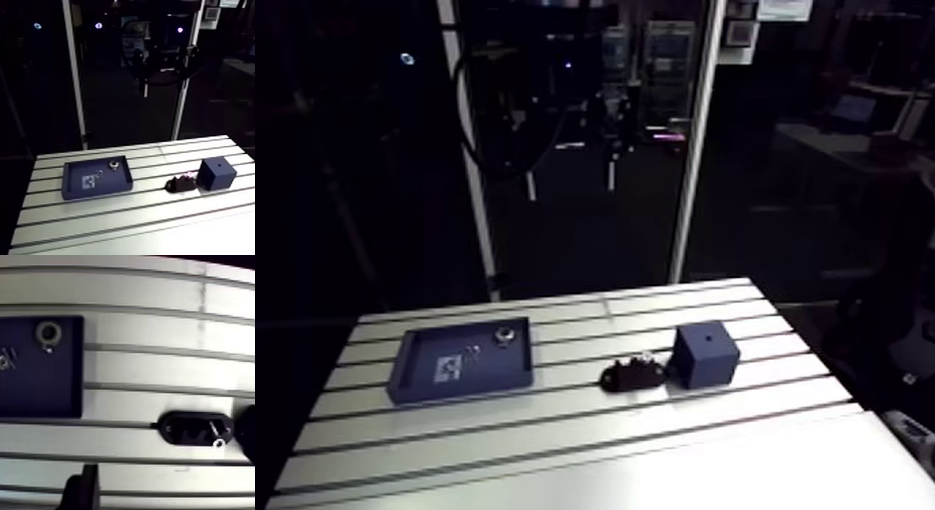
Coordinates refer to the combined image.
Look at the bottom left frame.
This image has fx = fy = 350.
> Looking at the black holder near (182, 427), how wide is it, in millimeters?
It measures about 45mm.
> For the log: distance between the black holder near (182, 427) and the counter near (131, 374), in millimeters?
Estimated: 95mm.
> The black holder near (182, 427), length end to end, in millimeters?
107mm end to end.
